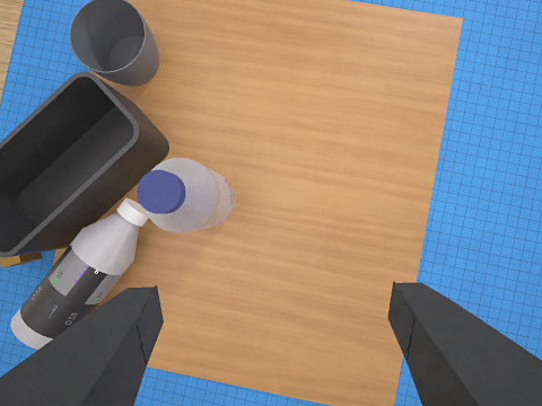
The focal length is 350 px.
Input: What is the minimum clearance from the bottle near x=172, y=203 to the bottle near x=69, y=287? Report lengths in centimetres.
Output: 2.6 cm
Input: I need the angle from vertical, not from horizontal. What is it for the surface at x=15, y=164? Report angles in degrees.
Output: 0°
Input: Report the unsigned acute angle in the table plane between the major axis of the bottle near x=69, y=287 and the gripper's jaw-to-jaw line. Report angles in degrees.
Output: 51°
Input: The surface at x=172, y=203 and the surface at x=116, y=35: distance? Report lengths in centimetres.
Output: 25.7 cm
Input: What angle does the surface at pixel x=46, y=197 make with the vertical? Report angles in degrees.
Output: 90°
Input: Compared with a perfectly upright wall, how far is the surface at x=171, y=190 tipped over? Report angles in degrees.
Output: 90°
